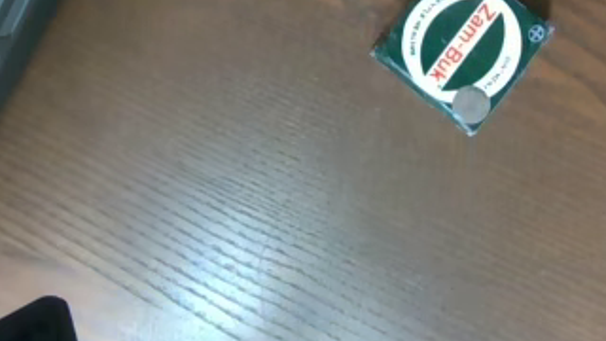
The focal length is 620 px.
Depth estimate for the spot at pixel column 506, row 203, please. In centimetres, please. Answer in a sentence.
The camera is separated from the spot at pixel column 506, row 203 by 30.8 centimetres.

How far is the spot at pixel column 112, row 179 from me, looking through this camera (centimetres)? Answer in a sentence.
From the viewpoint of this photo, the spot at pixel column 112, row 179 is 33.0 centimetres away.

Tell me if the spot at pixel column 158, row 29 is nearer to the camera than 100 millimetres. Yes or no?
No.

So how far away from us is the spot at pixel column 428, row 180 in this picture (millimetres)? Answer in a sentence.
Looking through the camera, the spot at pixel column 428, row 180 is about 311 millimetres away.

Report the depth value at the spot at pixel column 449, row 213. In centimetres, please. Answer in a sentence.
The spot at pixel column 449, row 213 is at a depth of 31.2 centimetres.

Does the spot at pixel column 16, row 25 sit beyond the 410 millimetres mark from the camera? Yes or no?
No.

